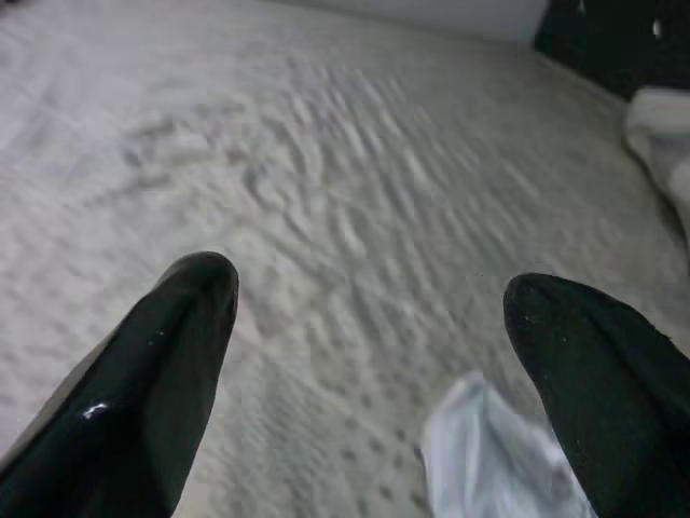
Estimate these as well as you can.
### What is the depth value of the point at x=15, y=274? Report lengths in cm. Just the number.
28.2

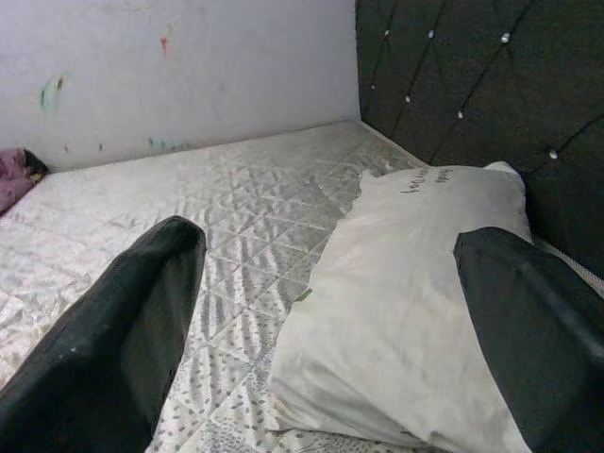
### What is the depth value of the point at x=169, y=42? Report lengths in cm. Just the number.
135.7

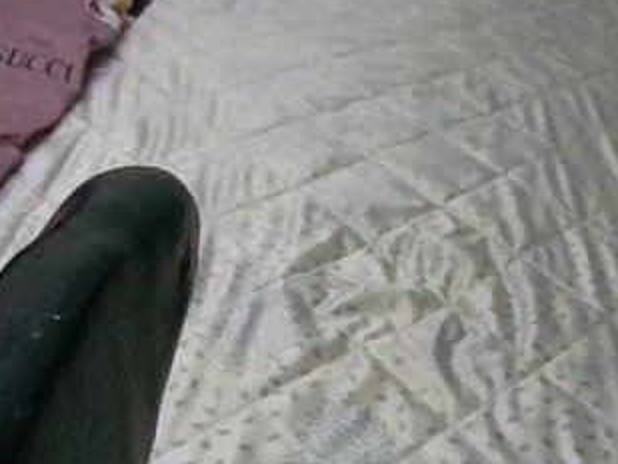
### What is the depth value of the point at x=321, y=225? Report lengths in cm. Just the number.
72.3

